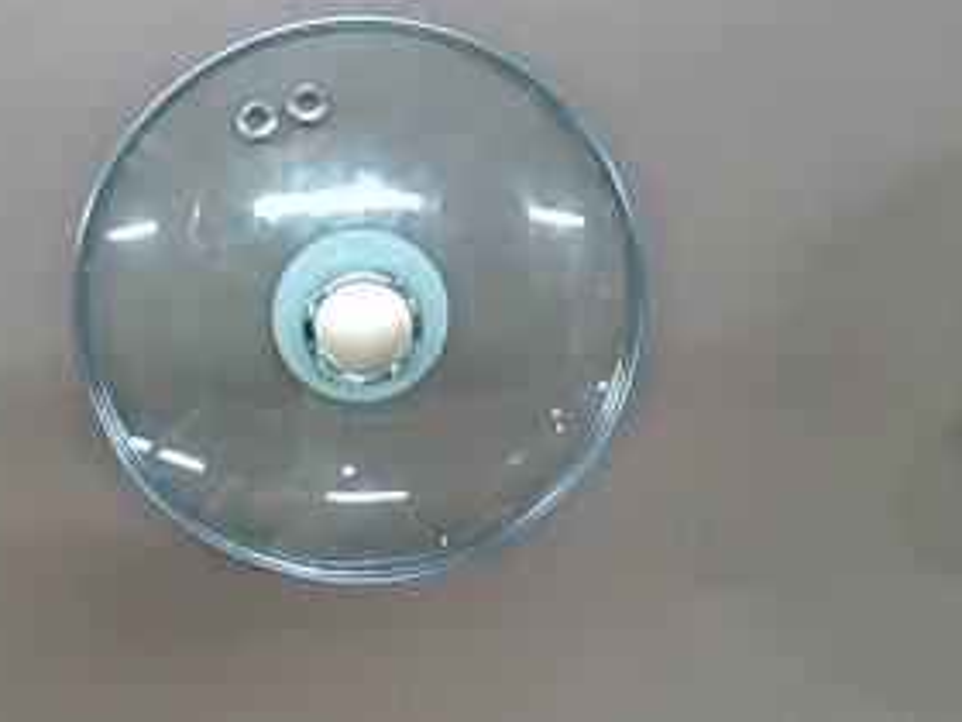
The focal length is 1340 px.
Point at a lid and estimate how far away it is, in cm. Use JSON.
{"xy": [362, 290], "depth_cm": 54.1}
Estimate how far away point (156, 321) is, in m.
0.560
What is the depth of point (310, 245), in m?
0.552
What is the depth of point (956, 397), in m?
0.566
